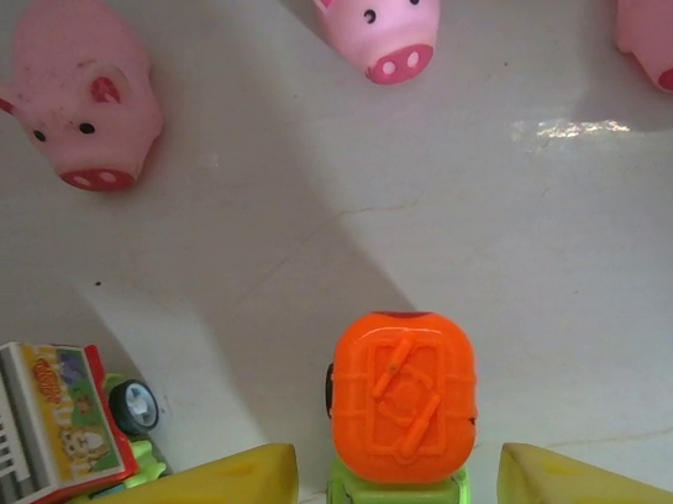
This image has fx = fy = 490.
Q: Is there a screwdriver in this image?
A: No
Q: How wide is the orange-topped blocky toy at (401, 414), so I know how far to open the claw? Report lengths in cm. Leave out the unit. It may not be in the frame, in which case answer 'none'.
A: 2.3
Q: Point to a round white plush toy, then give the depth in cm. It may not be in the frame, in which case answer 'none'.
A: none
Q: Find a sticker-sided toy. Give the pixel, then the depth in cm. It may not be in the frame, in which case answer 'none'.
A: (62, 420), 8.8 cm
